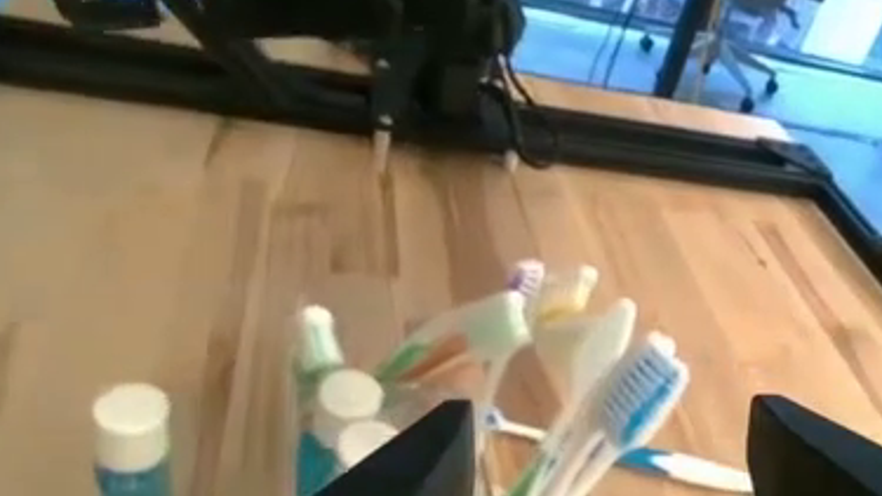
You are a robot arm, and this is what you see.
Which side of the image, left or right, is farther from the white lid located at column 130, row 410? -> right
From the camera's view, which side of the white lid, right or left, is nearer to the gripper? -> right
